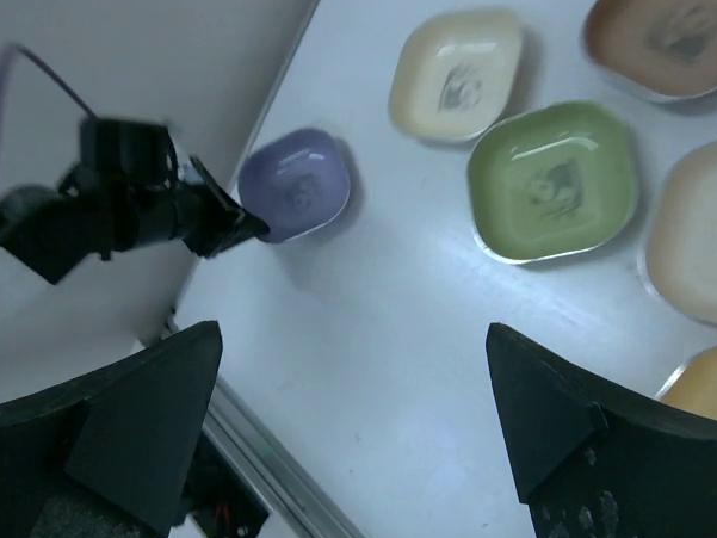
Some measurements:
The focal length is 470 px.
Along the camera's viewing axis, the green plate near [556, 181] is 44.9 centimetres out.
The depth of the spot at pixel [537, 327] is 44.1 centimetres.
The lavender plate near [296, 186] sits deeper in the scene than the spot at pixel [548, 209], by 20.0 centimetres.
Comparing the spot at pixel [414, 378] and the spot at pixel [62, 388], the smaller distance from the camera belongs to the spot at pixel [62, 388].
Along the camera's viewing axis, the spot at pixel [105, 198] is 40.4 centimetres out.
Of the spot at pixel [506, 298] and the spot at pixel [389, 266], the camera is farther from the spot at pixel [389, 266].
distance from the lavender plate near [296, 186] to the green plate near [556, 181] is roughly 34.4 centimetres
